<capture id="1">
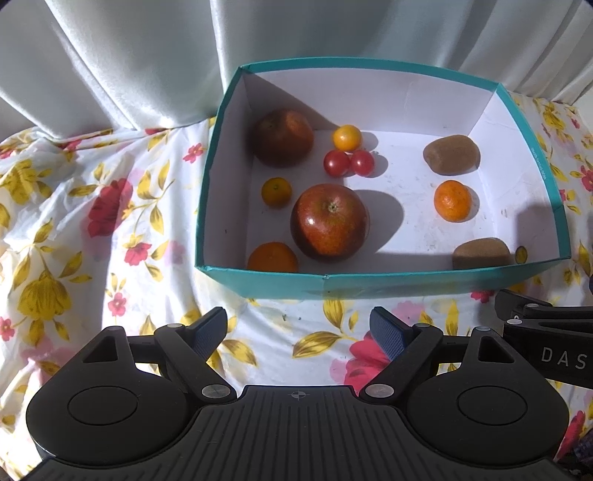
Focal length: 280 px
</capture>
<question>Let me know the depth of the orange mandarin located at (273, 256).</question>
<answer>About 23.9 cm</answer>
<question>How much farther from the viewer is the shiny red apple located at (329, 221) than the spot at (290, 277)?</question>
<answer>About 6.2 cm</answer>
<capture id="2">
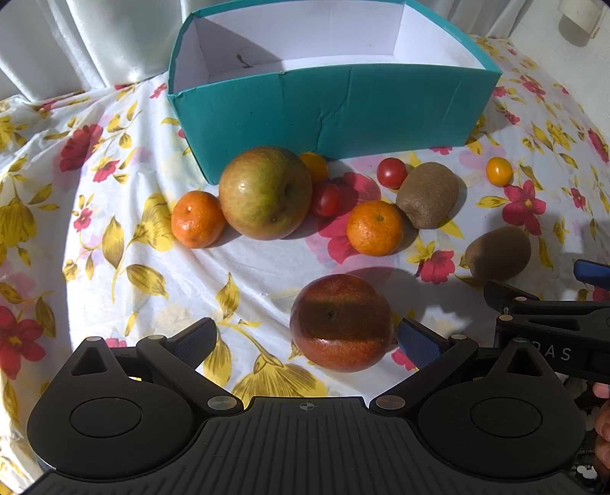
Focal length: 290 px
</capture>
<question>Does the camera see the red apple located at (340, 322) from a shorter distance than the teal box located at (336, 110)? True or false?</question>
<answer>True</answer>
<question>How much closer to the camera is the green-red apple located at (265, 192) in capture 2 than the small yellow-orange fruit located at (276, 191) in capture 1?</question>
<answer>8.3 cm</answer>
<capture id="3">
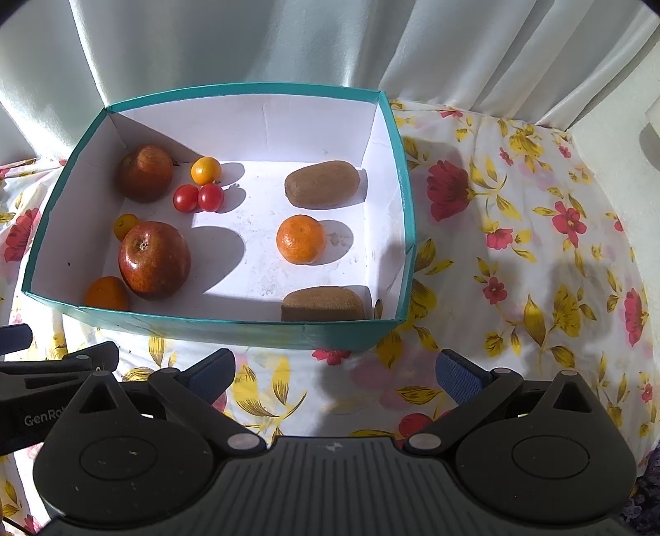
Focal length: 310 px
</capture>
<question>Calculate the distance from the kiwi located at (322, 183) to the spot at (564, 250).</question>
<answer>About 32.4 cm</answer>
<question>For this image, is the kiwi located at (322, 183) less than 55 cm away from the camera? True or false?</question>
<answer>True</answer>
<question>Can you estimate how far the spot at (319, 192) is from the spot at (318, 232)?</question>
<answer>About 4.5 cm</answer>
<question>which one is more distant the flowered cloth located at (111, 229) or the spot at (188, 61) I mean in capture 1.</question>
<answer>The flowered cloth located at (111, 229)</answer>
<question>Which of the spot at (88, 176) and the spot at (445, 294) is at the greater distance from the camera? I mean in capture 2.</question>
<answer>The spot at (88, 176)</answer>
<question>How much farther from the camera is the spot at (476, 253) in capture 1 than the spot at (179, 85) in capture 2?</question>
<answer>3.7 cm</answer>
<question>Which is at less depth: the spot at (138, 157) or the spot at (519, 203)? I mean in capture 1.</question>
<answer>The spot at (519, 203)</answer>
